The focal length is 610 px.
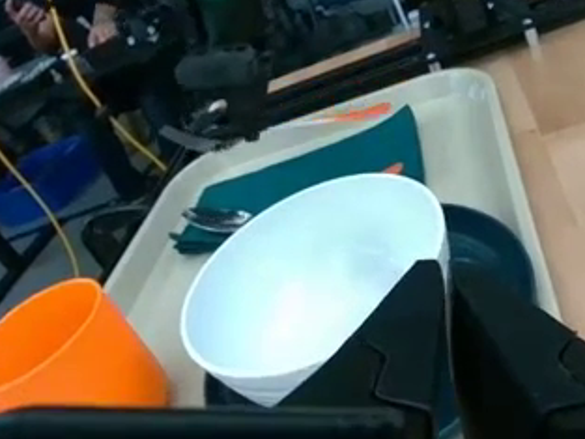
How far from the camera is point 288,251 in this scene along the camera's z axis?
14.86 inches

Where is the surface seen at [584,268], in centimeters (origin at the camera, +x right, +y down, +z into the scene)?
(16.9, 2.9, 33.5)

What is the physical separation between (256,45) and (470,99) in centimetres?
20.3

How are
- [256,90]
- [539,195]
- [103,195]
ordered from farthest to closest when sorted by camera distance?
[103,195] → [256,90] → [539,195]

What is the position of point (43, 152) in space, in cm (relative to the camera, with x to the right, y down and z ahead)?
(-135.4, -37.7, 351.0)

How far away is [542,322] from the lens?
76 millimetres

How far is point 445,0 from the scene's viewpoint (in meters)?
0.618

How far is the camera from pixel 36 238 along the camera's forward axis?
315.7 cm

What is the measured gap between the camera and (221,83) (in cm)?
44.4

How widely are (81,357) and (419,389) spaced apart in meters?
0.317

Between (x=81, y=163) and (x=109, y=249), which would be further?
(x=81, y=163)

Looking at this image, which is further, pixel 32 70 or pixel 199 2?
pixel 32 70

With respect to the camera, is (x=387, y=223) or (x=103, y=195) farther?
(x=103, y=195)

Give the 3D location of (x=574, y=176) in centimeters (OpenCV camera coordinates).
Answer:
(19.8, -3.0, 40.1)

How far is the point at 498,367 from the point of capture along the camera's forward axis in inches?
2.75

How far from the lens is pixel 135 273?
0.550 metres

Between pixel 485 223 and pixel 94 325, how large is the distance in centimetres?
23.2

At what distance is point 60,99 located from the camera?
218.4 centimetres

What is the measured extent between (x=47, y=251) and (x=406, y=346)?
3.191 m

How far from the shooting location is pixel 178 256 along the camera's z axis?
559 millimetres

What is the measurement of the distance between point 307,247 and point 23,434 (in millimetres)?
340

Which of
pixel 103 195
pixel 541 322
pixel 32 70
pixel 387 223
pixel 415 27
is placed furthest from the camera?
pixel 103 195

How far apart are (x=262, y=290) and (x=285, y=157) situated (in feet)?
0.930
